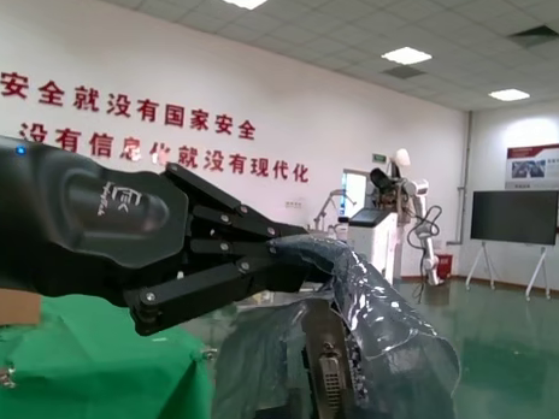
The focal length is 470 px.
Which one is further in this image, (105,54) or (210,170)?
(210,170)

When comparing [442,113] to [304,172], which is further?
[442,113]

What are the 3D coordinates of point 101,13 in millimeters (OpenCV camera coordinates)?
(-1999, -2203, 5443)

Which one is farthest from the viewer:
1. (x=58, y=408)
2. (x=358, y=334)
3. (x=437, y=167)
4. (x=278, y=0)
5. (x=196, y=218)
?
(x=437, y=167)

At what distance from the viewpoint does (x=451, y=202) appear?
7695mm

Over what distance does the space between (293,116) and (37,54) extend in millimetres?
3157

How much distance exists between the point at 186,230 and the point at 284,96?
6.514 metres

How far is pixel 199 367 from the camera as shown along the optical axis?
3.376ft

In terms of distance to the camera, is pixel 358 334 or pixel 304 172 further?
pixel 304 172

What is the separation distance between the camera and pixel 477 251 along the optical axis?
733.8cm

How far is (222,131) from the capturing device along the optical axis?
6.190 m

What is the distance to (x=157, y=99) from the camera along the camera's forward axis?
19.136 ft

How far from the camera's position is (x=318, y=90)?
266.03 inches

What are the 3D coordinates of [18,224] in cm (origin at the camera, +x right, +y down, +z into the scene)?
(-10.1, 0.6, 18.5)

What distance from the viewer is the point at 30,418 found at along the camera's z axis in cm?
82.4

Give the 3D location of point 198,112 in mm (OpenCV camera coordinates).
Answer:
(-1020, -1218, 6042)

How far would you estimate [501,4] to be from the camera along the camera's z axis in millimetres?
4471

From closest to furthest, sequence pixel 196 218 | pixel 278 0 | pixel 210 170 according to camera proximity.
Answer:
pixel 196 218 < pixel 278 0 < pixel 210 170

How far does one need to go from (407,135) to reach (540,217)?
2291 millimetres

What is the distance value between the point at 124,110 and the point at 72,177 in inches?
232.09

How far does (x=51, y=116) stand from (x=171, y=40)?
1668mm

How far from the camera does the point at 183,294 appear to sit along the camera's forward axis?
0.675 ft

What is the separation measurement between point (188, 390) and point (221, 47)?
5.717m
